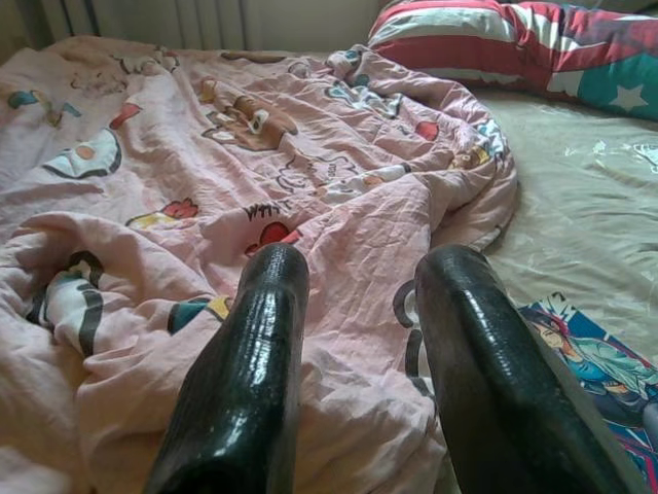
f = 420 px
the surface at (206, 301) range from camera ... 26 cm.
viewer distance to the surface at (16, 139) ... 59 cm.
depth of the surface at (226, 241) ... 40 cm.
viewer distance to the surface at (482, 84) ... 100 cm.
line length the surface at (206, 301) to the surface at (482, 24) ... 97 cm.
distance from camera to the surface at (139, 154) ... 60 cm.
range offset the surface at (482, 24) behind the surface at (145, 116) ... 27 cm.
